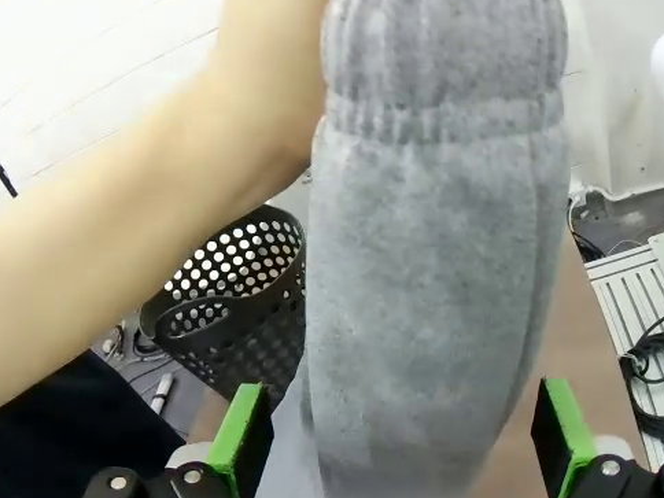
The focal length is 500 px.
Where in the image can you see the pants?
(428,239)

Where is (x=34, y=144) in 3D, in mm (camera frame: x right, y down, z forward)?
(-1398, -483, 2014)

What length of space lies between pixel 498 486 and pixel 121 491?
0.475m

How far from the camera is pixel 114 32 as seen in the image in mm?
1686

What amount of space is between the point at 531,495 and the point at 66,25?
6.999 ft

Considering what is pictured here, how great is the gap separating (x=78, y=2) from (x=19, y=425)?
1.777 meters

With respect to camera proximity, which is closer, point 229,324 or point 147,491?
point 147,491

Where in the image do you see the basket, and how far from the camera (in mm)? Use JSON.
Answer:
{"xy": [243, 309], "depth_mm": 531}

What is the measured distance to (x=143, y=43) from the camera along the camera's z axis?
170.2 cm

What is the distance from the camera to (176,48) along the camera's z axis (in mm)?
1703

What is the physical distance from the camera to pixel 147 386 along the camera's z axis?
2.230 metres

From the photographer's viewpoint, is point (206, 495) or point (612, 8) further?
point (612, 8)

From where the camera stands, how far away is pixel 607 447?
93 mm

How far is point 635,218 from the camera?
1.766m

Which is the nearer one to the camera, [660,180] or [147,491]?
[147,491]

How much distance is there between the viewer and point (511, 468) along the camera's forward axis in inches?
18.49

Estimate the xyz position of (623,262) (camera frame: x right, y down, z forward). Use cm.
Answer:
(51.9, 2.8, 78.0)

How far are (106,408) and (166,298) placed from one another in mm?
178

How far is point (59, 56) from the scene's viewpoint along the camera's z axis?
1759 millimetres
